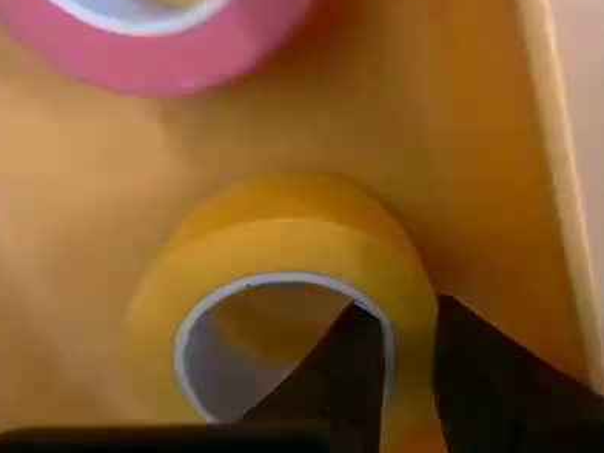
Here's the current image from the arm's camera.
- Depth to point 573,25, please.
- ~8.8 cm
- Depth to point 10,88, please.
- ~11.9 cm
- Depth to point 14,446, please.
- ~3.8 cm
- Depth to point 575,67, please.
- ~9.1 cm
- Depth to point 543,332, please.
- ~11.5 cm
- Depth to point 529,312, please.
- ~11.4 cm
